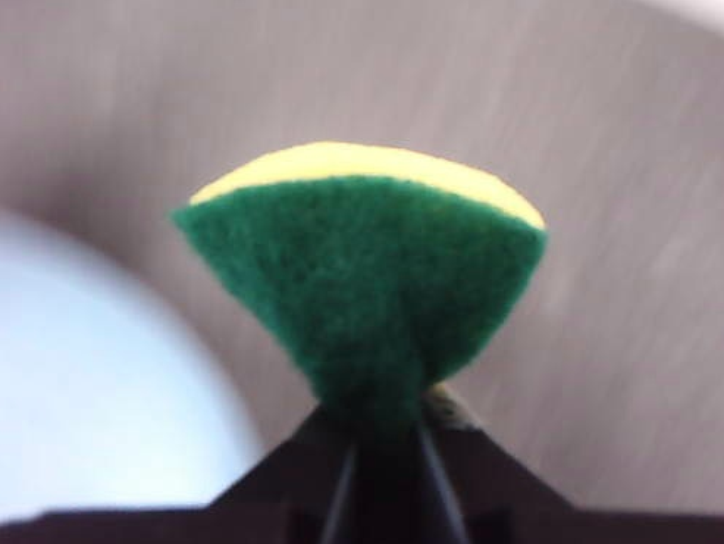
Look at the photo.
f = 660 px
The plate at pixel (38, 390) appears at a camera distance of 33.0 cm.
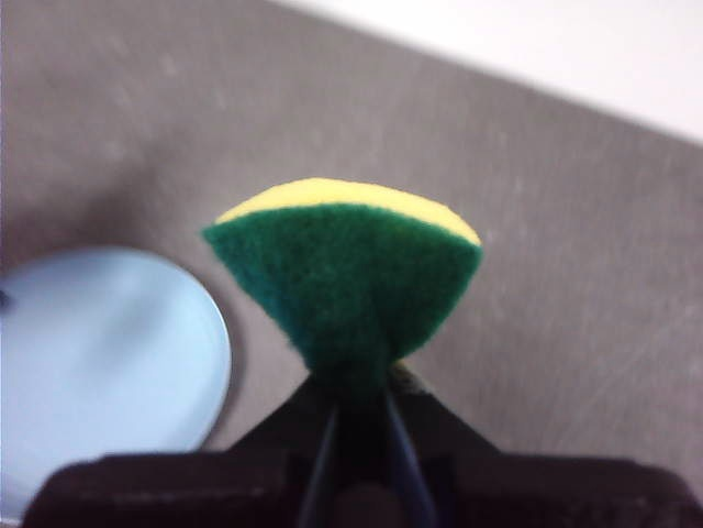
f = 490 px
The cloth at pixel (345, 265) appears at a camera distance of 9.6 cm.
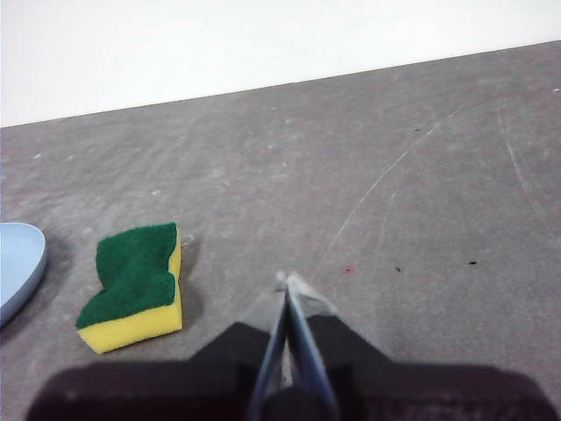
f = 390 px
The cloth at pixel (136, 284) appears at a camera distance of 27.9 cm.
